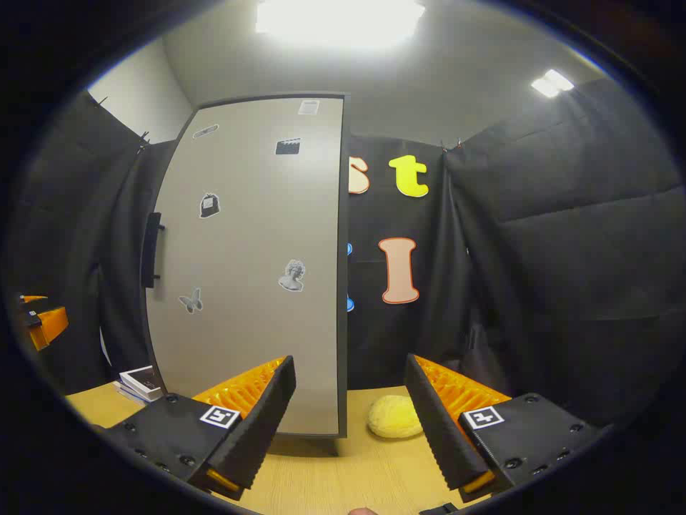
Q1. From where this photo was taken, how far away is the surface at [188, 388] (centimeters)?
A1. 28.8 cm

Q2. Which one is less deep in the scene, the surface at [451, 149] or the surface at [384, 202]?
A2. the surface at [451, 149]

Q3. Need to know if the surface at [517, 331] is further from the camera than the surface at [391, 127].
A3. no

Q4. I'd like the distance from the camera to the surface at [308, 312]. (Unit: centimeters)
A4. 33.1 cm

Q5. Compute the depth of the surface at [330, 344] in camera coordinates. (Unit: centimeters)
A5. 32.6 cm

